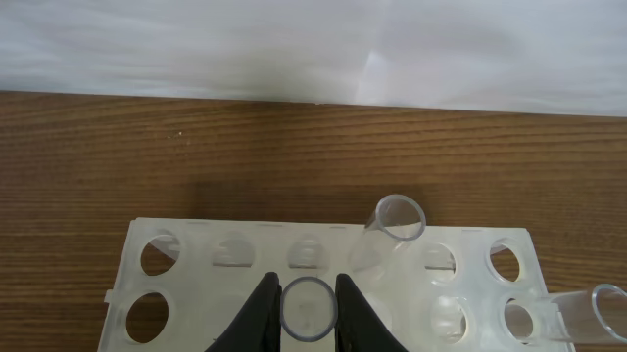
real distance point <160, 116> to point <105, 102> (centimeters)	5
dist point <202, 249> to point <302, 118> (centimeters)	17
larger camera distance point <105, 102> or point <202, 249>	point <105, 102>
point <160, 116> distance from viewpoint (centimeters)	27
